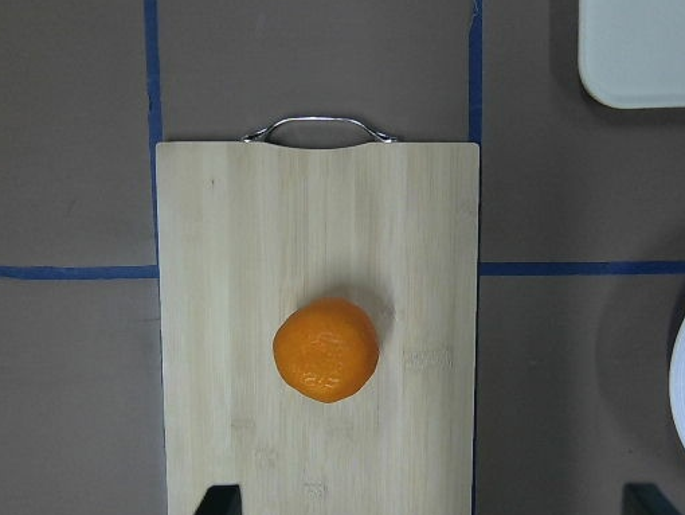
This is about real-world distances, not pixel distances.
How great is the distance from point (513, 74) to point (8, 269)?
16.54 inches

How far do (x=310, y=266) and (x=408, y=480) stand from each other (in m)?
0.184

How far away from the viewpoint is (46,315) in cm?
51.0

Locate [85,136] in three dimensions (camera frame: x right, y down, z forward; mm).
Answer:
(-197, -93, 495)

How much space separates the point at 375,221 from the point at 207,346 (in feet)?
0.532

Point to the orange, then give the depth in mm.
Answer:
[327,348], 407 mm

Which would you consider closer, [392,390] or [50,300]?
[392,390]

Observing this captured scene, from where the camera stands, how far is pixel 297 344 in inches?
16.19

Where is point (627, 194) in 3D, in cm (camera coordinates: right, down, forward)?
(21.4, -4.8, 45.8)

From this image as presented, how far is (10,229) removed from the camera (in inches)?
19.94

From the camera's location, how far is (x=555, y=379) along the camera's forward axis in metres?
0.475

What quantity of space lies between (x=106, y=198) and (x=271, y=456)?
0.239 metres

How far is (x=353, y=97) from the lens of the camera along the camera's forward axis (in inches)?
18.61

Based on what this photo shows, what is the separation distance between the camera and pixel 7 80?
1.631 feet

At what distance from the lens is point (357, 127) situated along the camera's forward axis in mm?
473

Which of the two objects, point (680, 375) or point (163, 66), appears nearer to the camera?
point (680, 375)

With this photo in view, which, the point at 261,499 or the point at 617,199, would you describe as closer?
the point at 617,199

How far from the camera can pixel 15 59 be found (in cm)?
49.5
